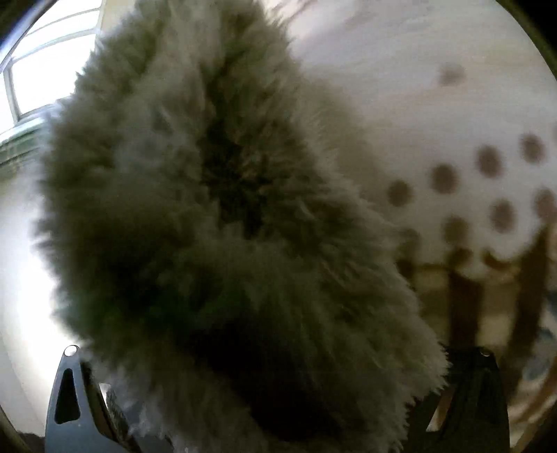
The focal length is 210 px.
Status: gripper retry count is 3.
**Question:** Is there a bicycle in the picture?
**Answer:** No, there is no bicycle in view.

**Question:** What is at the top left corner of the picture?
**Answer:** It looks like a bright window with a pale frame.

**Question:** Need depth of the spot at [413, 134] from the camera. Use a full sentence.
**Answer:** The estimated depth of the spot at [413, 134] from the camera is 5.8 centimetres.

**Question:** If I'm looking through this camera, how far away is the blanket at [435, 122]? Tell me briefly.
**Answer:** The blanket at [435, 122] sits 5.0 centimetres from the camera.

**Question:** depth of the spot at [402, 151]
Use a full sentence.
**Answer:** The camera sees the spot at [402, 151] at a depth of 6.3 centimetres.

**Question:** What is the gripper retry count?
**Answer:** It is 3.

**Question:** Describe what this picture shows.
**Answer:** A fluffy grey piece of fabric hangs close to the camera between dark gripper fingers, with a pale cloth with brown dots and stripes behind it and a bright window at the top left.

